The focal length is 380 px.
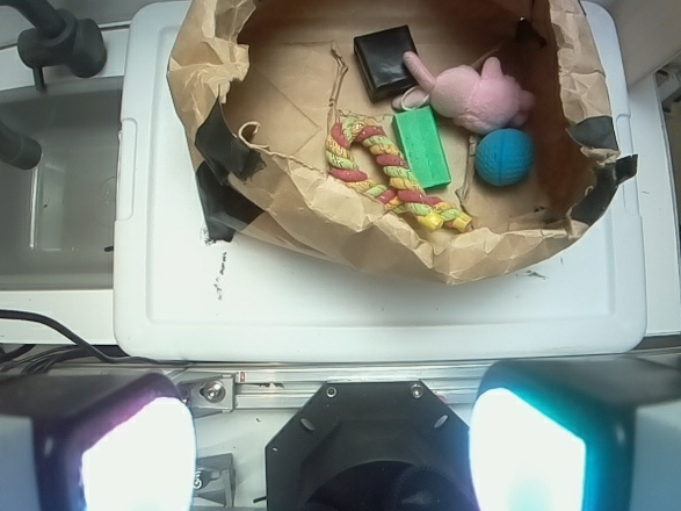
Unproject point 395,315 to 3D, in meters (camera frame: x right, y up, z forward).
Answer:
(0.040, -0.044, 0.283)

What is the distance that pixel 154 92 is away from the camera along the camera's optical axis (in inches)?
11.52

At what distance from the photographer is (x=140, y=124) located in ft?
0.95

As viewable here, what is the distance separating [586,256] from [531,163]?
0.09 meters

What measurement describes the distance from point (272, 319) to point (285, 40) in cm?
22.5

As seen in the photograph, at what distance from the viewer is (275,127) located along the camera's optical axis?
301mm

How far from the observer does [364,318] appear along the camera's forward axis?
0.28 meters

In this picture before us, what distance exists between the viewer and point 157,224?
0.28 meters

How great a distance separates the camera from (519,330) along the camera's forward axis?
0.938 feet

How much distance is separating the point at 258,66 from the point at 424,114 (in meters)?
0.14

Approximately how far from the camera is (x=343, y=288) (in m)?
0.28

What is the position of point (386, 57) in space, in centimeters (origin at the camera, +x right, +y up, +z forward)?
(3.6, 15.2, 29.3)

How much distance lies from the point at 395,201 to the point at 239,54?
14.6cm

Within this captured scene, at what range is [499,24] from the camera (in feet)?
0.99
